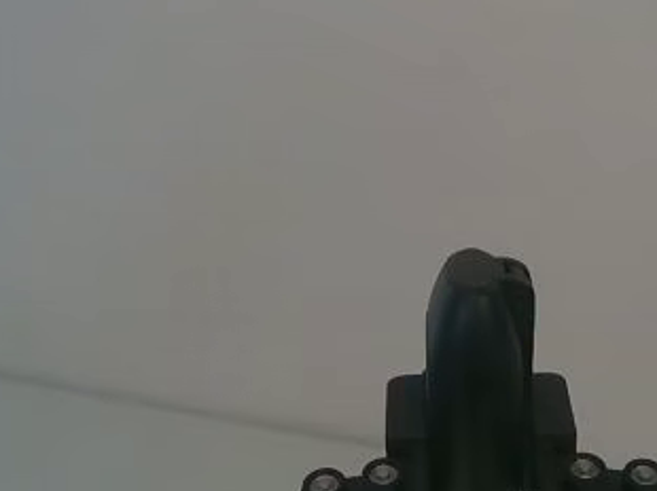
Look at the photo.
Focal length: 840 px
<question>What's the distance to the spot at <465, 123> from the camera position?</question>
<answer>22.8 in</answer>
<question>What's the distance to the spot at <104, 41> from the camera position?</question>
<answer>27.3 in</answer>
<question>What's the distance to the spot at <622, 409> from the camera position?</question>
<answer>23.2 in</answer>
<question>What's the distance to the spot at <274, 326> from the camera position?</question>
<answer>27.8 in</answer>
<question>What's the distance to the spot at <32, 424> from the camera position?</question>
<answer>30.5 in</answer>
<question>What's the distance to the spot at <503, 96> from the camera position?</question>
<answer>22.0 in</answer>
